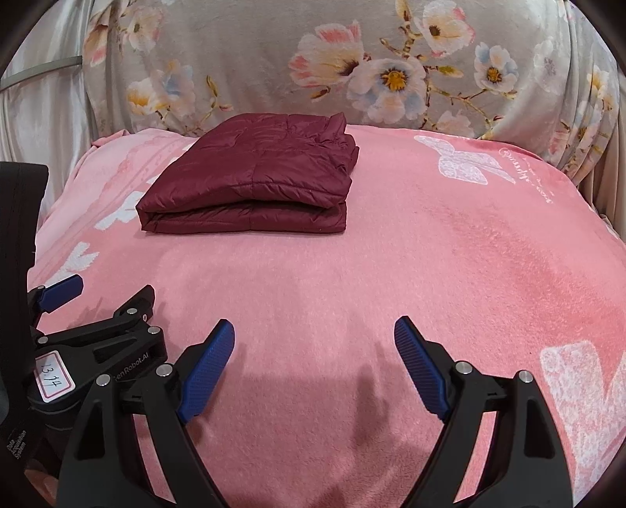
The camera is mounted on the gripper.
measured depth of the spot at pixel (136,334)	0.089m
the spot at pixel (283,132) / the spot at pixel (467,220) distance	0.275m
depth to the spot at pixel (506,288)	0.169m
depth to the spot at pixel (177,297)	0.176m
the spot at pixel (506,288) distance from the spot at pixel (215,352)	0.236m
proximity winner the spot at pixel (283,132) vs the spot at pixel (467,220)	the spot at pixel (467,220)
